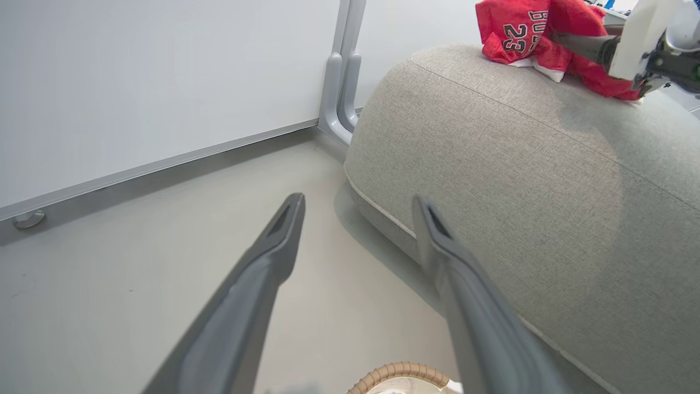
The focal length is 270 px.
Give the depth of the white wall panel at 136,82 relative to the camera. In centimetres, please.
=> 35.6 cm
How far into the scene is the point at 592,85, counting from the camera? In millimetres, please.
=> 322 mm
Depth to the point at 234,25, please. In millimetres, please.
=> 406 mm
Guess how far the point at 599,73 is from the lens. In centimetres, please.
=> 30.5 cm
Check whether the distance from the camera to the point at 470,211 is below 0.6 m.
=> yes
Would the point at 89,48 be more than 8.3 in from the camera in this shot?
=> yes
